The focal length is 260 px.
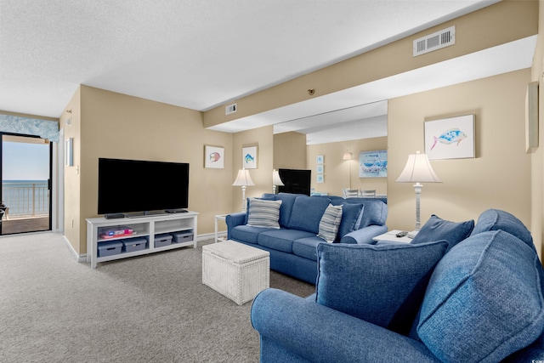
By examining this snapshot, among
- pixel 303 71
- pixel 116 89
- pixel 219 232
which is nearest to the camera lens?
pixel 303 71

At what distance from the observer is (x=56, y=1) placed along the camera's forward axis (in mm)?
2070

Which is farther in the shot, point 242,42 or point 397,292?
point 242,42

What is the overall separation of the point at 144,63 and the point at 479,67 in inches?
138

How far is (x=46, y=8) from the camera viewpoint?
85.1 inches

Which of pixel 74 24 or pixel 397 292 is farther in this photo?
pixel 74 24

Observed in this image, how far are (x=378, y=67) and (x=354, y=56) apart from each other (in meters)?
0.35

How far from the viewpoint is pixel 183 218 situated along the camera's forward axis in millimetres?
4441

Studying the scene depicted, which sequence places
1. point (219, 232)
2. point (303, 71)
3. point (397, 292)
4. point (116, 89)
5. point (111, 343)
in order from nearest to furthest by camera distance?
1. point (397, 292)
2. point (111, 343)
3. point (303, 71)
4. point (116, 89)
5. point (219, 232)

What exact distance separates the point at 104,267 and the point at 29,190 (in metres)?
5.37

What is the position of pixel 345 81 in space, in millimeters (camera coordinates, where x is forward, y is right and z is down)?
(3000, 836, -1140)

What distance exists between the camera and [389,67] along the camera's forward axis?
2.63 meters

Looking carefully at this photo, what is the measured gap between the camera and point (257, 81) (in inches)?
146

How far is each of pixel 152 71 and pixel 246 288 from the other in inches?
113

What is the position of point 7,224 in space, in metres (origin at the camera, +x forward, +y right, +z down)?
(6.13, -6.15, 1.01)

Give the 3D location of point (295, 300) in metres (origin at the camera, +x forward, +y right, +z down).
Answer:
(1.12, 0.10, 0.51)

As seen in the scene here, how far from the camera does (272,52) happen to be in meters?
2.86

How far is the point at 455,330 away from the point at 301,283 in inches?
97.1

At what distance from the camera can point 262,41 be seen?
2.64m

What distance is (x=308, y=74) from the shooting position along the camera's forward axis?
3408 millimetres

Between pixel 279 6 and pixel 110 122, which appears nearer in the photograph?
pixel 279 6

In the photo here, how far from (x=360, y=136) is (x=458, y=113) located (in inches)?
43.5

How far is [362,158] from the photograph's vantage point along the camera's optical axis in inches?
138
